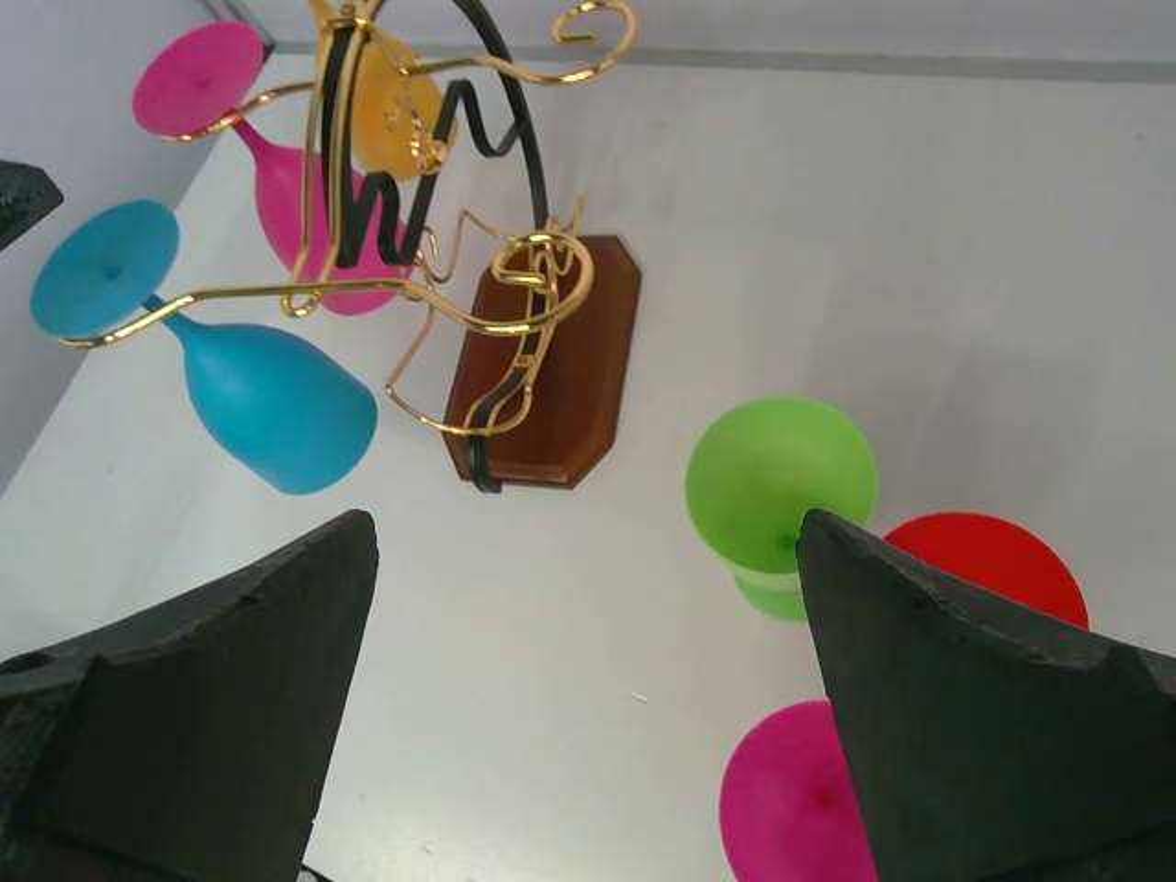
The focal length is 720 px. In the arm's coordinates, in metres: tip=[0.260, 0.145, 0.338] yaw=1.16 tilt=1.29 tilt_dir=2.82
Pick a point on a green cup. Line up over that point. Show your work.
Green cup: at (781, 458)
Going straight down, the gripper lands at: (738, 662)
Error right in the image: about 0.040 m
Error up in the image: about 0.085 m
Image right, in the arm's axes = (cos(yaw), sin(yaw)) = (cos(1.16), sin(1.16)) = (0.399, 0.917)
Image up, in the arm's axes = (-sin(yaw), cos(yaw)) = (-0.917, 0.399)
Move = error right * image right + error up * image up = 0.040 * (0.399, 0.917) + 0.085 * (-0.917, 0.399) = (-0.062, 0.071) m
New position = tip + move = (0.260, 0.145) + (-0.062, 0.071) = (0.198, 0.216) m
Length of the move = sqrt((-0.062)^2 + 0.071^2) = 0.094 m
Lined up already (within 0.02 m)? 0.094 >= 0.02, so no
